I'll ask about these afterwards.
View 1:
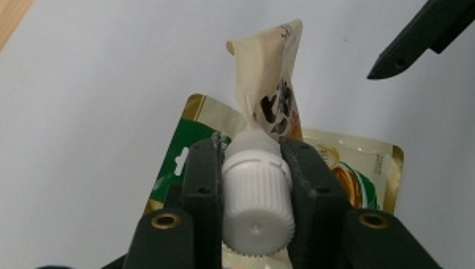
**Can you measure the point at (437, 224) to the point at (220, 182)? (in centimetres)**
22.7 cm

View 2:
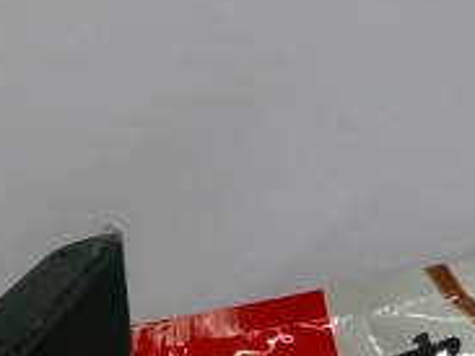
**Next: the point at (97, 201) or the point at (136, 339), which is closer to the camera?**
The point at (136, 339)

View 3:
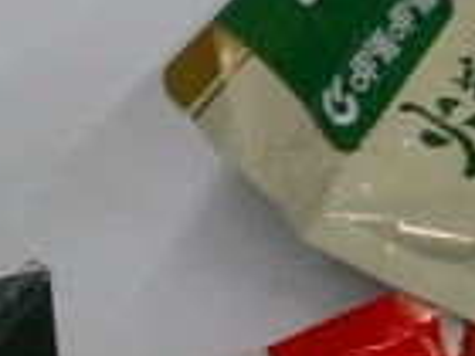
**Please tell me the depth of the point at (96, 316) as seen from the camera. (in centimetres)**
19.8 cm

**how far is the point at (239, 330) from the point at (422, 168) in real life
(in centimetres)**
6.4 cm

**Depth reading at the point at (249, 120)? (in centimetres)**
17.6 cm

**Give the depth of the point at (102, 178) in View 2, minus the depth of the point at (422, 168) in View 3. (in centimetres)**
3.9 cm

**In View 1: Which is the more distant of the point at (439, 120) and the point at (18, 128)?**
The point at (18, 128)

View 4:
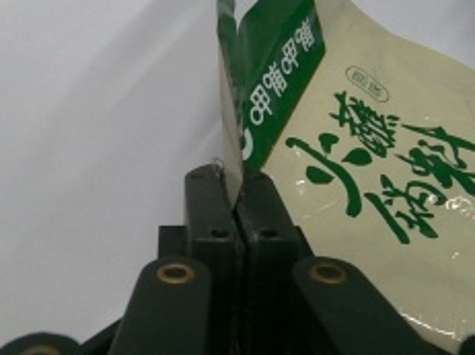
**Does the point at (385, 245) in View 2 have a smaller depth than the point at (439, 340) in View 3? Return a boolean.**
False

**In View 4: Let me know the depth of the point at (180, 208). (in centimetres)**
14.0 cm

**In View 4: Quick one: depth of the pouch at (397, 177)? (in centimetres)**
14.1 cm

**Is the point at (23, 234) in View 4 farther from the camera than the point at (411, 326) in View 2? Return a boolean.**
False

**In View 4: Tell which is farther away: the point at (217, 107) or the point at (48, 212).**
The point at (217, 107)

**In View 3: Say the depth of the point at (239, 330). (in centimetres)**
19.2 cm

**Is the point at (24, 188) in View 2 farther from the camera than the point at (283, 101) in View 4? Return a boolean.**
True

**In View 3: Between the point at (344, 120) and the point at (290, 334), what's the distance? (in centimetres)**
5.8 cm

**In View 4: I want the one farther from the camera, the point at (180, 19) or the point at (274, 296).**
The point at (180, 19)

